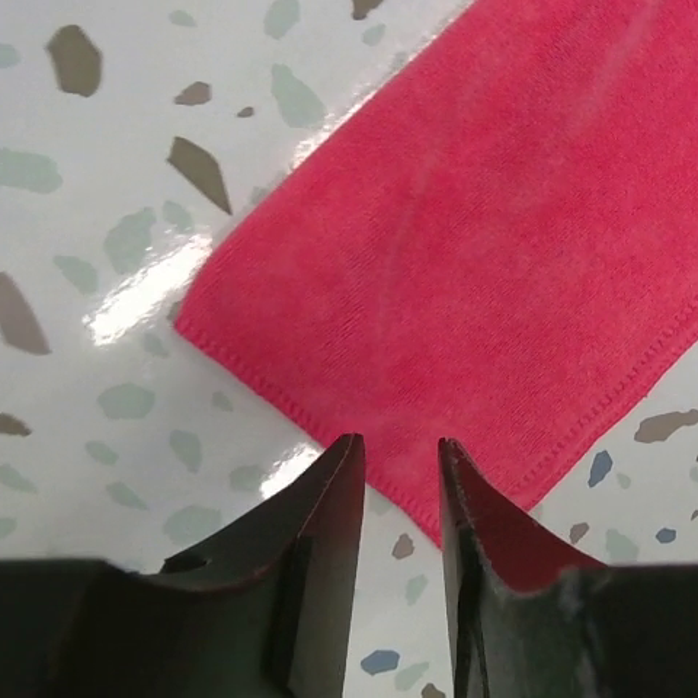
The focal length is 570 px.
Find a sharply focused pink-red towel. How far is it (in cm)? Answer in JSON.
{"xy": [487, 265], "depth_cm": 20.0}
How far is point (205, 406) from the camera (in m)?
0.195
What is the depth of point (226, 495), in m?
0.203
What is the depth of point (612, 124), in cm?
19.8
